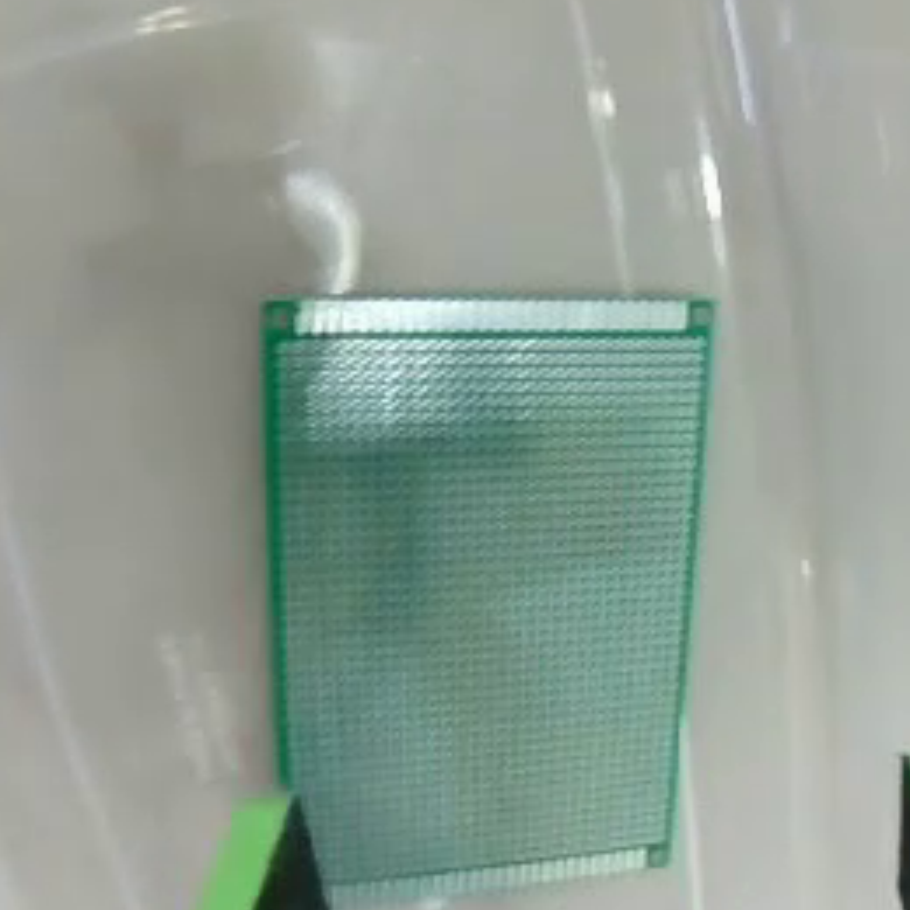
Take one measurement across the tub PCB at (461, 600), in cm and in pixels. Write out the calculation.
Real span ≈ 8.1 cm
Endpoints: (271, 600), (694, 600)
Span in pixels = 694 - 271 = 423 px
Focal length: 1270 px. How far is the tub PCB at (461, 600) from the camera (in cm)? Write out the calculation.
Distance from the camera = focal length · real span / span in pixels = 1270 · 8.1 / 423 = 24.3 cm
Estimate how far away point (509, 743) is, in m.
0.243
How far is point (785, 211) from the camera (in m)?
0.231
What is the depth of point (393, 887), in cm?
24.4
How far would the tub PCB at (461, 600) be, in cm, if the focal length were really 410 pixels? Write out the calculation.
Distance from the camera = focal length · real span / span in pixels = 410 · 8.1 / 423 = 7.9 cm
